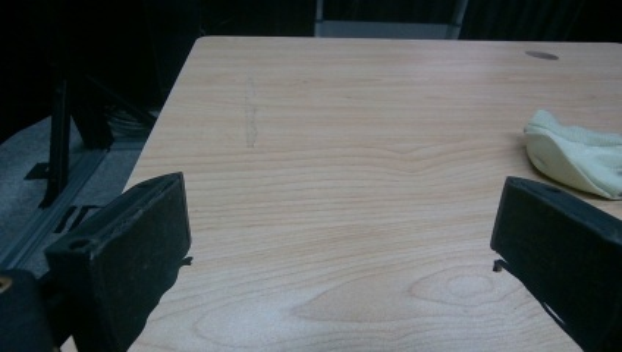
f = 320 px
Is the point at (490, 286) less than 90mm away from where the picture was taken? Nope.
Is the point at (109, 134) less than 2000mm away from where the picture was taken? Yep.
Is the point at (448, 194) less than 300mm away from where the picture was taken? Yep.
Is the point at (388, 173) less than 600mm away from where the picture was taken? Yep.
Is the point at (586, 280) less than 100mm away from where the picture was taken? Yep.
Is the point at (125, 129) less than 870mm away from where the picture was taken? Nope.
